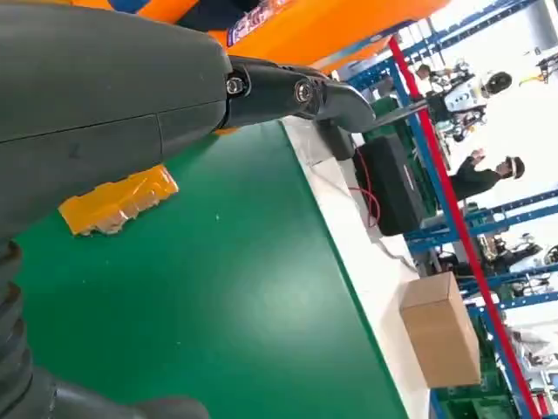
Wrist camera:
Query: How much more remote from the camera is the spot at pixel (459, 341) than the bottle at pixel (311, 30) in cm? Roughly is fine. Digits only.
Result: 57
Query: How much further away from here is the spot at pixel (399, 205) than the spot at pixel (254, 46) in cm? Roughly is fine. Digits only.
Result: 64
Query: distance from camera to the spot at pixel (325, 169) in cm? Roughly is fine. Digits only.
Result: 72
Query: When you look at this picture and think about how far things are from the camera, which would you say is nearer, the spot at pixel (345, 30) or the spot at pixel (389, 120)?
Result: spot at pixel (345, 30)
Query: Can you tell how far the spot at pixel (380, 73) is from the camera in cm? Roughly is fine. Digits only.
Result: 226
